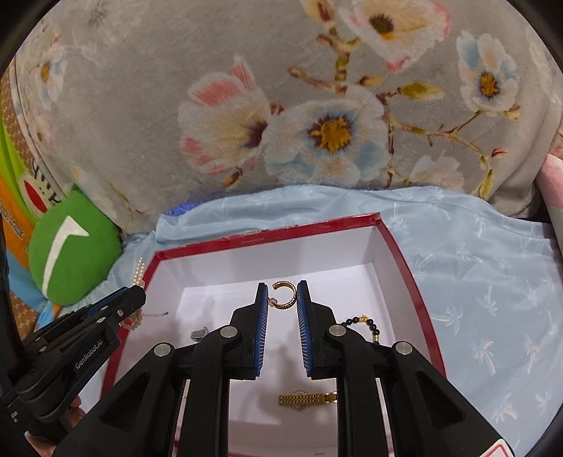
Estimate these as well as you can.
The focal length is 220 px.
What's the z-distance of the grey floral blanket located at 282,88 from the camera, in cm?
25.5 cm

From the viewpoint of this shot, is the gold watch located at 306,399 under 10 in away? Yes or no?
yes

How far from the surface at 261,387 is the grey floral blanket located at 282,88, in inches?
15.0 in

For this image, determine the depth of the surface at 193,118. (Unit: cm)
29.0 cm

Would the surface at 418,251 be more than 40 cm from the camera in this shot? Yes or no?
no

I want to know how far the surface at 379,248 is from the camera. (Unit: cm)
25.4 cm

